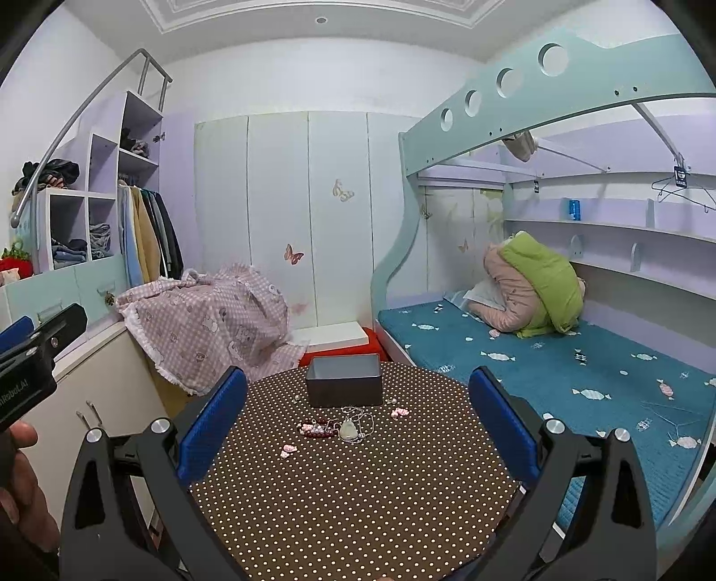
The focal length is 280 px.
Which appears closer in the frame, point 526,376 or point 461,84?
point 526,376

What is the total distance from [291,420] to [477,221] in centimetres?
195.9

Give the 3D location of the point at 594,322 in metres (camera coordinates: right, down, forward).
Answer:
(1.474, 0.190, 1.239)

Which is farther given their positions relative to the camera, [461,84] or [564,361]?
[461,84]

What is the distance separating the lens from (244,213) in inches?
62.71

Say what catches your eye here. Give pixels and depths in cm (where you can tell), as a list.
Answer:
- dark grey box (343, 385): 48.8 cm
- pink checked cloth (210, 322): 94.6 cm
- round table (358, 492): 30.0 cm
- pale pendant (349, 429): 42.6 cm
- teal bunk bed (515, 367): 102.6 cm
- dark red beaded bracelet (316, 430)

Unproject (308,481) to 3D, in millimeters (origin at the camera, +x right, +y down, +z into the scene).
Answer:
(-69, 271, 321)

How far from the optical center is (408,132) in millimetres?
1533

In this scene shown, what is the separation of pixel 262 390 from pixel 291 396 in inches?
3.02

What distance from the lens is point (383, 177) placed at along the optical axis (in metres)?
1.729

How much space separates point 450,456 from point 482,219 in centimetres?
196.5

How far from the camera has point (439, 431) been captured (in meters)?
0.406

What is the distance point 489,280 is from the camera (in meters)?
1.586

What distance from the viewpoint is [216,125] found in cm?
140.9

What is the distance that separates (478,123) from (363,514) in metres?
1.239

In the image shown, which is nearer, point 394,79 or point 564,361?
point 564,361

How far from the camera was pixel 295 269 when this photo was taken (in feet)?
5.723

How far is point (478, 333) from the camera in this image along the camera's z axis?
141.7 cm
